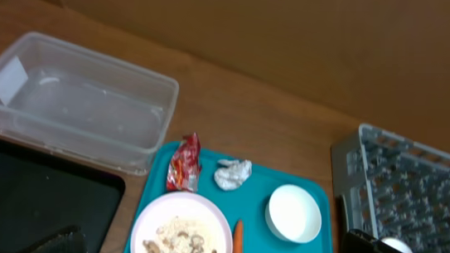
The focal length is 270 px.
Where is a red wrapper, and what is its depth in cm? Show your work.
Pixel: (185, 167)
Opposite edges: (181, 190), (190, 135)
Size in the image = sqrt((190 - 181)^2 + (190 - 135)^2) = 56 px
Actual size: about 11.6 cm
Distance from the camera = focal length * actual size / size in the image = 270 * 11.6 / 56 = 55.9 cm
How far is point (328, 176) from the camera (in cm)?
68.9
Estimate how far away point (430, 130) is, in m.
0.820
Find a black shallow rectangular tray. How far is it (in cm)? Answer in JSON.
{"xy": [25, 193], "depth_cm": 46.7}
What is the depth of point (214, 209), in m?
0.531
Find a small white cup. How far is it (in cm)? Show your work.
Pixel: (293, 219)
Opposite edges: (293, 185), (293, 241)
Size in the image = 241 - 185 = 56 px
Actual size: about 11.6 cm
Distance from the camera = focal length * actual size / size in the image = 270 * 11.6 / 56 = 55.9 cm
